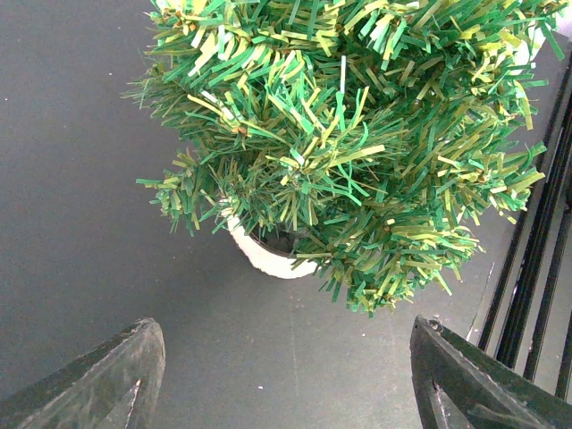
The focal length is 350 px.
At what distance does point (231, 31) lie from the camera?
0.10 metres

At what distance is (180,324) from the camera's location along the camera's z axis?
0.29 metres

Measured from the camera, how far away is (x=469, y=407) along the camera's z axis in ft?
0.21

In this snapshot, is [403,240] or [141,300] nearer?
[403,240]

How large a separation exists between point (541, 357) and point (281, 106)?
357mm

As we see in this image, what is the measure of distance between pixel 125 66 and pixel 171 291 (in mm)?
283

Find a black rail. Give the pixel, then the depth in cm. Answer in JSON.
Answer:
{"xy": [536, 269], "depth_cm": 36.3}

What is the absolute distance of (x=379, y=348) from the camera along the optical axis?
0.999ft

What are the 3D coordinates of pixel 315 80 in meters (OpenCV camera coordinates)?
(0.010, -0.047, 0.121)

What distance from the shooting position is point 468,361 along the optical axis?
0.228ft

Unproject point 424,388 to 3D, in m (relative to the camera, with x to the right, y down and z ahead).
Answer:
(0.033, 0.042, 0.085)

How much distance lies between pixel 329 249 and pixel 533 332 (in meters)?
0.28

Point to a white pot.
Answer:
(265, 256)

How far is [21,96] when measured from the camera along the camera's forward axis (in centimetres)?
37.6

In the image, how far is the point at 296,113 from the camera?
0.343 ft

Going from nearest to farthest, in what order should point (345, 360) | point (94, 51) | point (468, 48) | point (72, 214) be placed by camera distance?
1. point (468, 48)
2. point (345, 360)
3. point (72, 214)
4. point (94, 51)

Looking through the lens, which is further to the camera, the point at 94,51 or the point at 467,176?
the point at 94,51

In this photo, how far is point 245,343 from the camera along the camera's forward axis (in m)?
0.29

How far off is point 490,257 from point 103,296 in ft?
1.22
